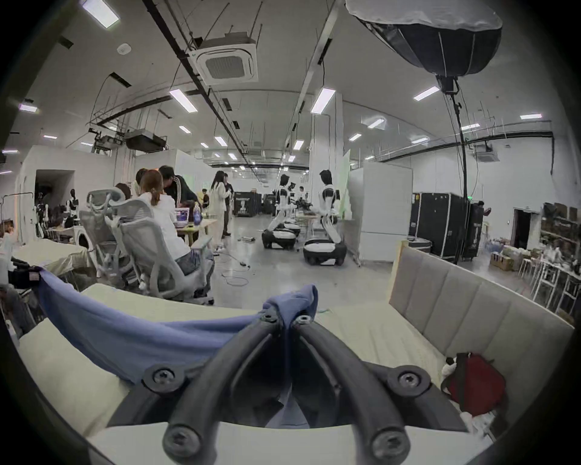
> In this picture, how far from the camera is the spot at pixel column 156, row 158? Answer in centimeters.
498.5
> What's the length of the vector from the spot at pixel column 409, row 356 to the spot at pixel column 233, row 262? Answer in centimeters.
256.8
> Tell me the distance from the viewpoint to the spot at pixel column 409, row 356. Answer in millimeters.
444
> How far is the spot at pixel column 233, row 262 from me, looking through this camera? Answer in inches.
103.1
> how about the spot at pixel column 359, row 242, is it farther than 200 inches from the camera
no
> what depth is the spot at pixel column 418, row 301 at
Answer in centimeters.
60.9
